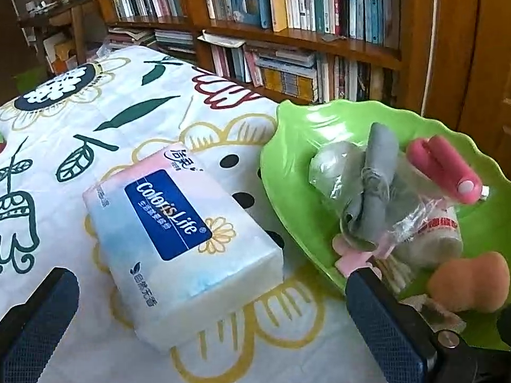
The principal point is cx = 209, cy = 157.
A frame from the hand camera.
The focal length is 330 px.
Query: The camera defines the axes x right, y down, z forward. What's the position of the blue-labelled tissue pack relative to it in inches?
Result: (-0.7, 1.5, 7.0)
